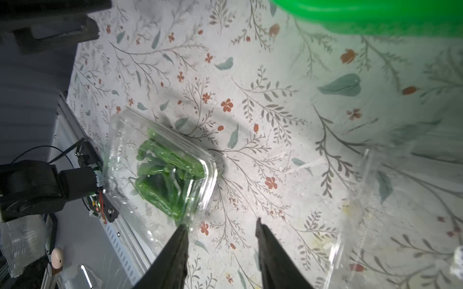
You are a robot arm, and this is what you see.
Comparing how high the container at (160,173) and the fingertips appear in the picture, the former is higher.
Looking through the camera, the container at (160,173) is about 217 mm away.
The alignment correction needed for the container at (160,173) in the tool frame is 88 mm to the left and 44 mm down.
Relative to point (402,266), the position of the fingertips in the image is higher.
